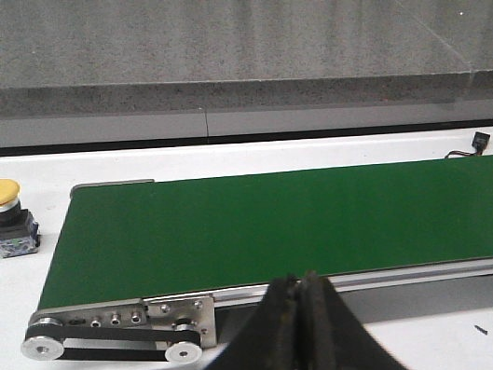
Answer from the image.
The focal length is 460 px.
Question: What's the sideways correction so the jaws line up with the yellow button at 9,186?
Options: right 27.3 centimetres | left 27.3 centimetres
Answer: left 27.3 centimetres

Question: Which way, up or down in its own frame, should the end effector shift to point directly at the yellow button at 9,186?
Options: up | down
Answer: down

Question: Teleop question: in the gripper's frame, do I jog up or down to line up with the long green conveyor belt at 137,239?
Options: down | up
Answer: down

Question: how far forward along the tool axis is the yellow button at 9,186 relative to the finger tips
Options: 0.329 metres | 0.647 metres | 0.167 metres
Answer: 0.329 metres

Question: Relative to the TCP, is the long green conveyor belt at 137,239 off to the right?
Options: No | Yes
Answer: No

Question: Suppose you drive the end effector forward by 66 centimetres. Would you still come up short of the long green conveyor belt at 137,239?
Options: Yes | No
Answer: No

